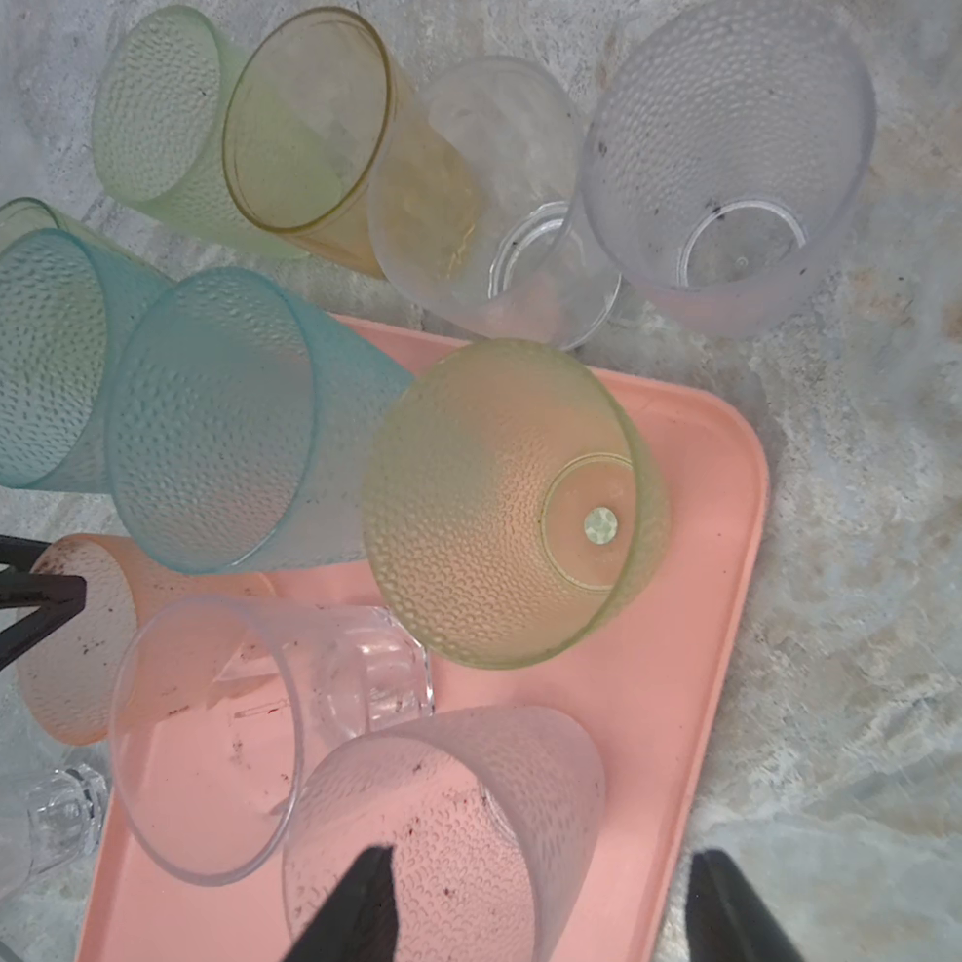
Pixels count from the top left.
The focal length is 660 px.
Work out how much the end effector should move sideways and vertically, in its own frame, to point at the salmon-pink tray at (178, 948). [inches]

7.0 inches left, then 9.4 inches down

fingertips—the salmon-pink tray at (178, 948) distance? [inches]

12.9 inches

